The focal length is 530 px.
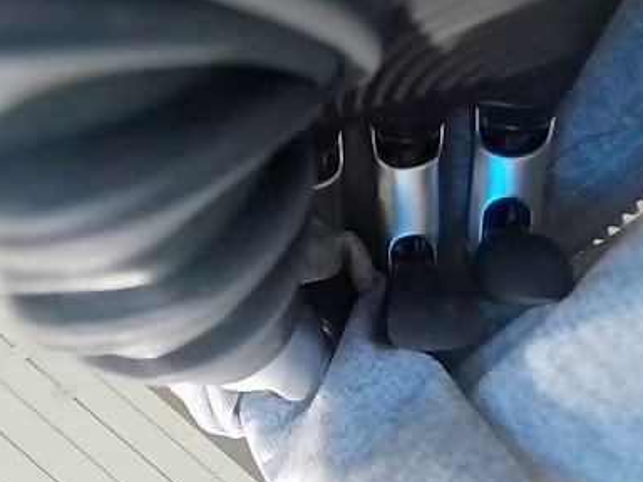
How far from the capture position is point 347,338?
0.094 m

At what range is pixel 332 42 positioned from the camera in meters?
0.066

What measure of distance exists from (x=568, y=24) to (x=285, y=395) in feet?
0.249

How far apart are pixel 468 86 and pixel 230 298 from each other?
0.053 m

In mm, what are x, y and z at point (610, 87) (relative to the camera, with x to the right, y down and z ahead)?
(53, -28, 97)

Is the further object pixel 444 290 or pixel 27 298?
pixel 444 290

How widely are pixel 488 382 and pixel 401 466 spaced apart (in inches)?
0.85

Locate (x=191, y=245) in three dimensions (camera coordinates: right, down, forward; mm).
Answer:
(-16, 1, 66)

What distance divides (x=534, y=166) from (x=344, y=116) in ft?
0.118

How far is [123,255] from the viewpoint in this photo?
0.062 metres

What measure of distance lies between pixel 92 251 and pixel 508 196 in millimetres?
71

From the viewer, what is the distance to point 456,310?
0.295ft

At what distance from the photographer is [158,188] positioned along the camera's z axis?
5.7cm

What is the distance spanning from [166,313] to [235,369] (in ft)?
0.061

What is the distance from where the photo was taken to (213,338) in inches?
3.05

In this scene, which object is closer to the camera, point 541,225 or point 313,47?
point 313,47

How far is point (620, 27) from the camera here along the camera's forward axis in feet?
0.305

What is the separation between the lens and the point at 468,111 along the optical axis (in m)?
0.101

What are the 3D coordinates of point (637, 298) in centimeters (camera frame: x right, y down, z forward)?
(5.4, 1.0, 8.7)

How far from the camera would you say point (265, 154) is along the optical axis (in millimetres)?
65
